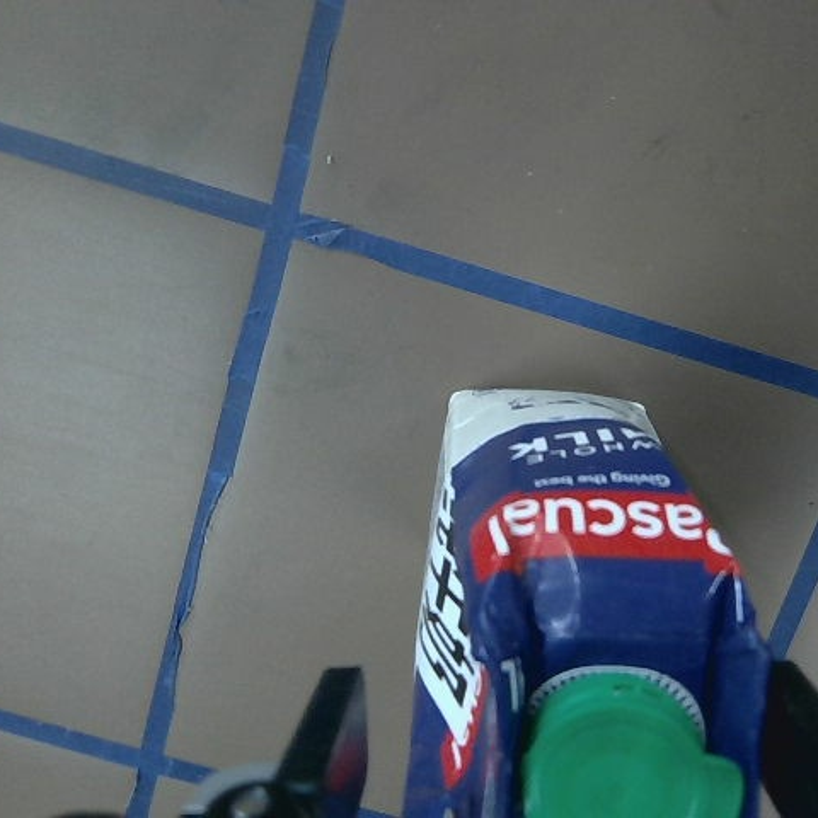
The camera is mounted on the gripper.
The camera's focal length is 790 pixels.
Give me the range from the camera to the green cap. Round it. 12 cm
